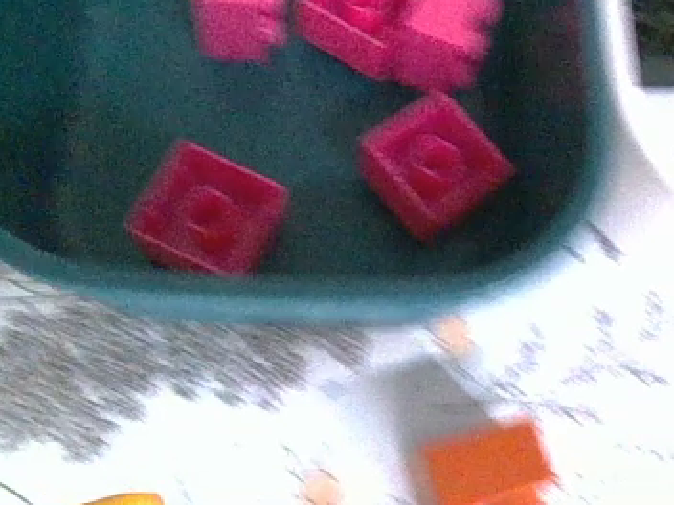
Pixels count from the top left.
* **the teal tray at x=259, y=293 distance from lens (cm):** 16.3
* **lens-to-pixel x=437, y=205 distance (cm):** 22.5
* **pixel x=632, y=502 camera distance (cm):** 21.4
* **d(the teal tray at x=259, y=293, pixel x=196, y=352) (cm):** 6.9
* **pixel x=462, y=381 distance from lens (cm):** 22.5
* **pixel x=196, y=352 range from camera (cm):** 22.4
